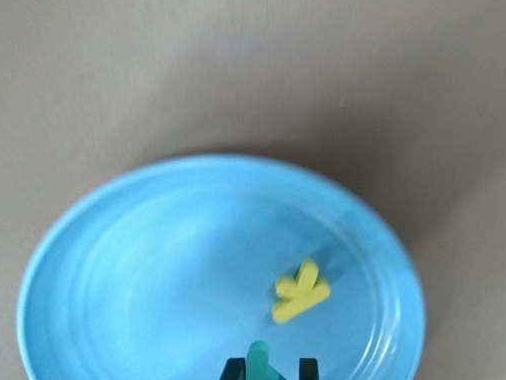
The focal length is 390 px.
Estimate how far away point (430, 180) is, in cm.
19.6
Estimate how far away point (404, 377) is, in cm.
21.0
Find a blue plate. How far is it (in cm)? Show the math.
Position in the image: (148, 289)
Endpoints: (19, 301), (417, 281)
Span in pixels = √((417 − 19)² + (301 − 281)²) = 399 px
True span ≈ 18.3 cm
Distance from the camera = focal length × true span / span in pixels = 390 × 18.3 / 399 = 17.9 cm
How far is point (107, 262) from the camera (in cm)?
18.6
